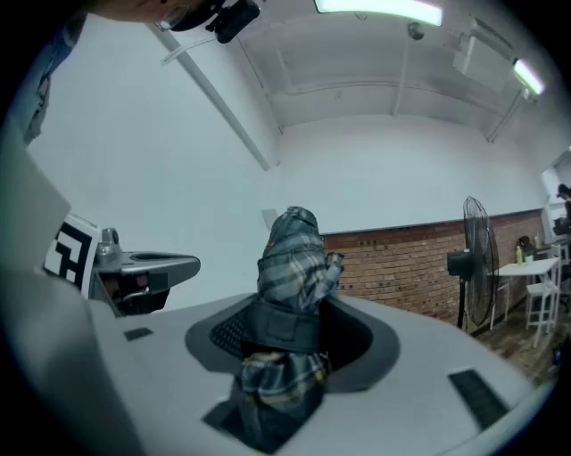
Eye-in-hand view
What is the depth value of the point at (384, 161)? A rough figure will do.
Approx. 1.2 metres.
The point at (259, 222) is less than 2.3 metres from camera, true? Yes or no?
Yes.
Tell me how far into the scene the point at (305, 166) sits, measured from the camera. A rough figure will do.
Approx. 1.5 metres.
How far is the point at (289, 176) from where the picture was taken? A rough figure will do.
Approx. 1.5 metres.
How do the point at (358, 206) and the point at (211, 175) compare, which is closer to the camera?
The point at (211, 175).
